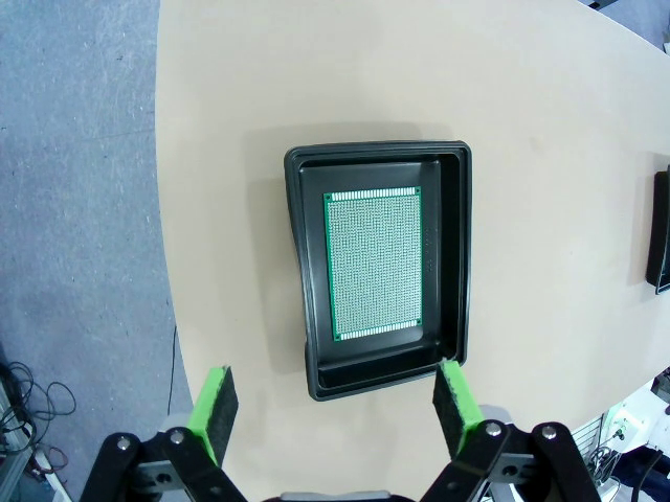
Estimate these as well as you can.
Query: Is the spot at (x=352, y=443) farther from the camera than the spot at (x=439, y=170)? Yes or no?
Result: yes
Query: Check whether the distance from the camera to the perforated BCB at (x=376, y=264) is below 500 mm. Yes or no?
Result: yes
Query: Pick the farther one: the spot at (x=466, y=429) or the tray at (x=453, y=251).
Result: the tray at (x=453, y=251)
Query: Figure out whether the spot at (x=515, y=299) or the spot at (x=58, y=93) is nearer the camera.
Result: the spot at (x=515, y=299)
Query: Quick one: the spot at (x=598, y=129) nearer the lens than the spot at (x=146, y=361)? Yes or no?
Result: yes
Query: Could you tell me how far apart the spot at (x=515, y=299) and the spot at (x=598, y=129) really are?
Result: 224 mm
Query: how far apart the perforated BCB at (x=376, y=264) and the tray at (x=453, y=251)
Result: 63 mm
